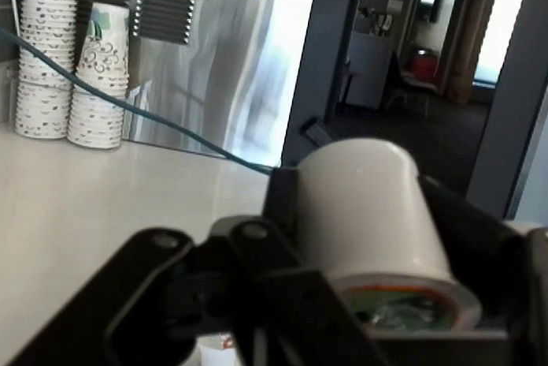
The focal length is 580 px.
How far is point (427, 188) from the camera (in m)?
0.161
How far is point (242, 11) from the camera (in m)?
1.014
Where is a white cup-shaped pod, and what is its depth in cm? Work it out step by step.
Pixel: (368, 234)
Edges: (298, 210), (427, 210)
Apparent span = 427 − 298 = 129 px
Physical span ≈ 3.3 cm
Distance from the camera = focal length × physical span ÷ apparent span = 580 × 3.3 ÷ 129 = 14.8 cm
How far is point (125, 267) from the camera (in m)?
0.111
